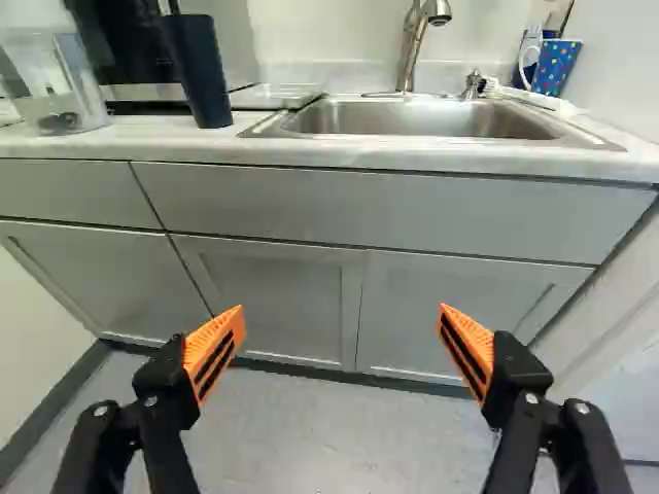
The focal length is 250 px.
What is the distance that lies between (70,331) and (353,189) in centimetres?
109.3

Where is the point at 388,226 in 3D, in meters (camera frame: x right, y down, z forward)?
(0.091, -0.055, 0.438)

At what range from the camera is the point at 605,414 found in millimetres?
398

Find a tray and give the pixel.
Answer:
(273,98)

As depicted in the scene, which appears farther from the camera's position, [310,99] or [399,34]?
[399,34]

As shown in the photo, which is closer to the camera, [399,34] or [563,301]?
[563,301]

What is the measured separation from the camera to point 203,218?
484mm

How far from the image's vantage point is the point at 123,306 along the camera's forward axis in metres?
0.698

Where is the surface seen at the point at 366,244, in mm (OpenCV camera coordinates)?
(53, -25, 467)

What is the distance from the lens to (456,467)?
65.7cm

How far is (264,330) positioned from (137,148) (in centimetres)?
50.9

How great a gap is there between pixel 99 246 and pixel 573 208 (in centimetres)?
95.2

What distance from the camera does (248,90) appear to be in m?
0.690

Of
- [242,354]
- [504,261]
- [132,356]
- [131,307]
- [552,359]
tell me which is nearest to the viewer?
[504,261]

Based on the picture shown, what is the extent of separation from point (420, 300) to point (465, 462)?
1.713 ft

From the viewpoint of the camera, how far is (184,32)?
14.03 inches

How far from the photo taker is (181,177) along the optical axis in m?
0.434

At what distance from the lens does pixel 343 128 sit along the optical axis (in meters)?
0.735
